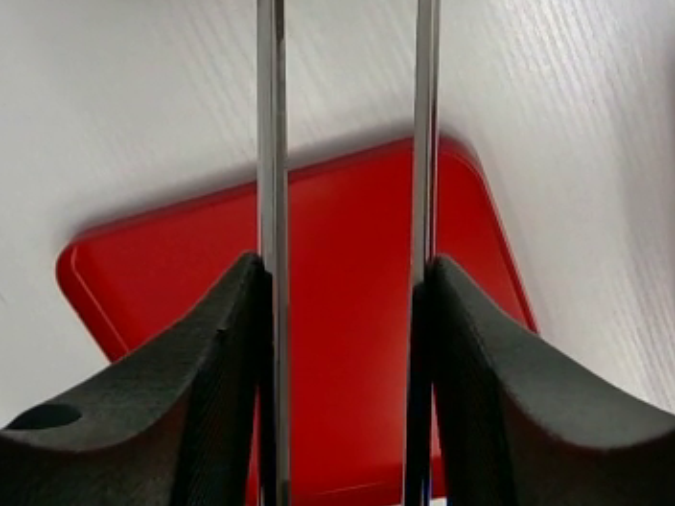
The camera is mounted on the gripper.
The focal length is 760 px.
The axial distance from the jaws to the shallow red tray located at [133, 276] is 9.4 centimeters.
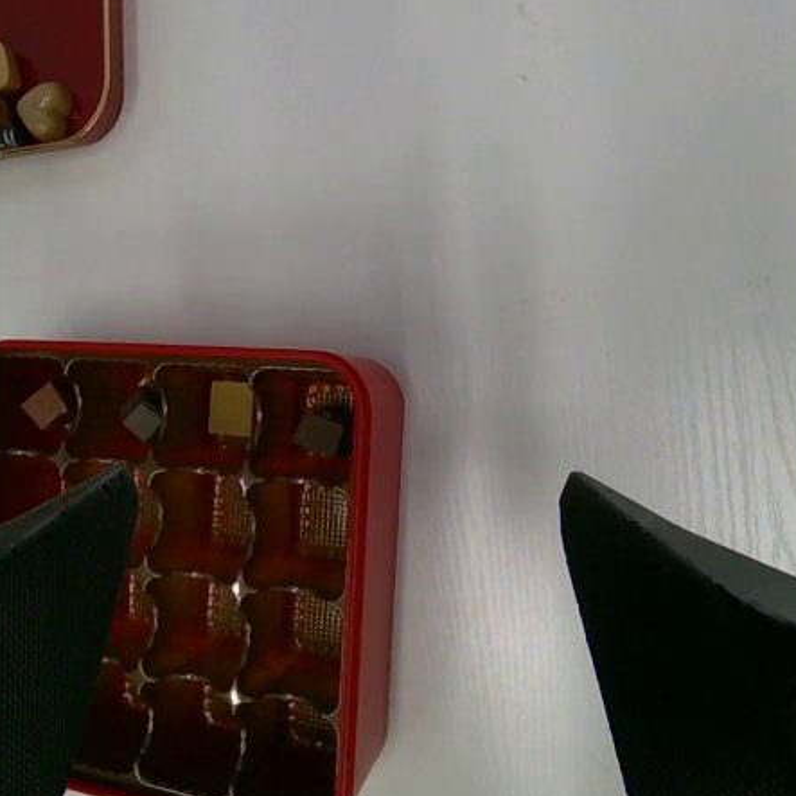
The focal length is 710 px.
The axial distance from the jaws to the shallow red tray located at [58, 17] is 28.9 centimeters.
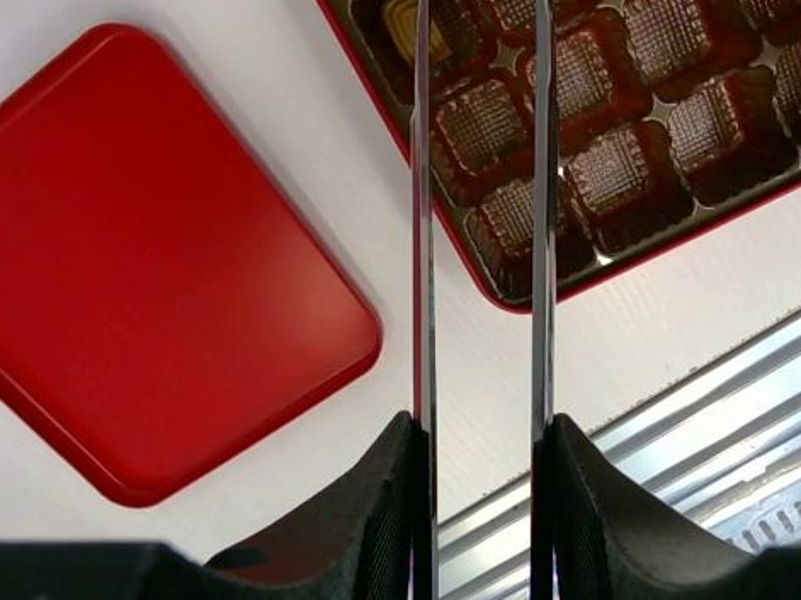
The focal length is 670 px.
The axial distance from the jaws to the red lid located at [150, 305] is 14.5 centimeters.
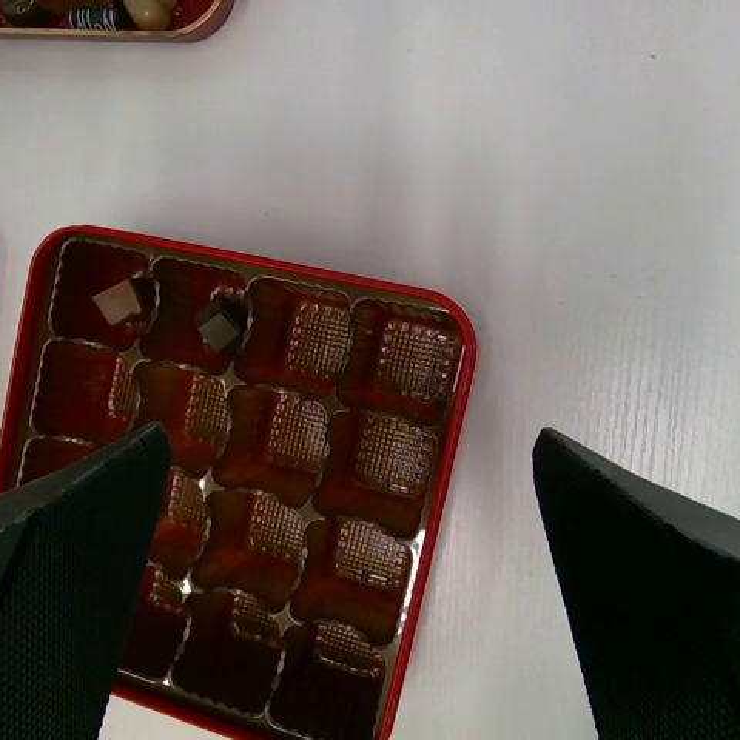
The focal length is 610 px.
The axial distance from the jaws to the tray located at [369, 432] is 6.7 centimeters.
